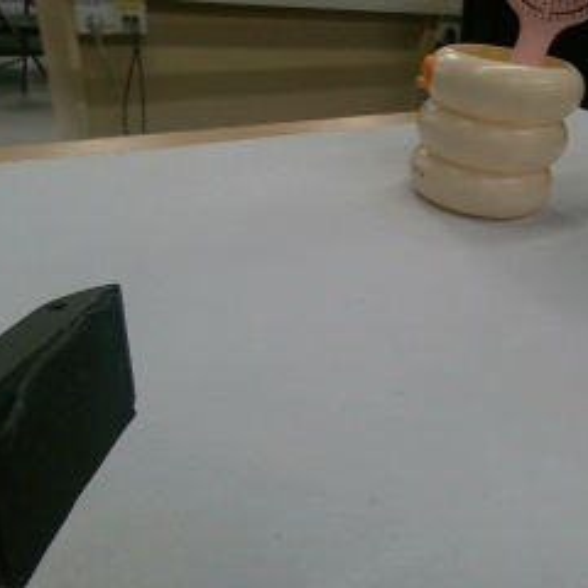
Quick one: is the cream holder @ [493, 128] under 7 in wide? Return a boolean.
true

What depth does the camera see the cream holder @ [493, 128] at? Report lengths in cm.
The camera is 33.5 cm from the cream holder @ [493, 128].

